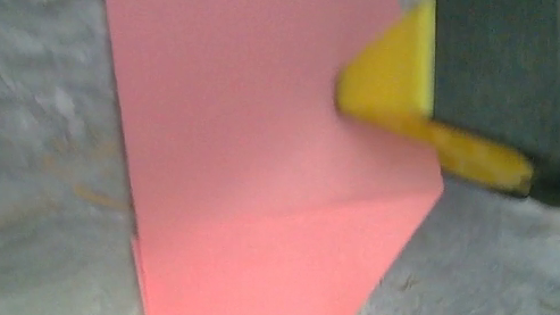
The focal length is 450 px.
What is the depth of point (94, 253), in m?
0.14
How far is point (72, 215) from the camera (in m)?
0.14
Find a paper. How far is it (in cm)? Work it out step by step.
Pixel: (277, 207)
Edges: (135, 209), (438, 175)
Size in the image = sqrt((438 - 135)^2 + (209 - 175)^2) = 305 px
Real size: about 9.7 cm
Depth = focal length * real size / size in the image = 450 * 9.7 / 305 = 14.3 cm
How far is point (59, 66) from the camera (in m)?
0.14
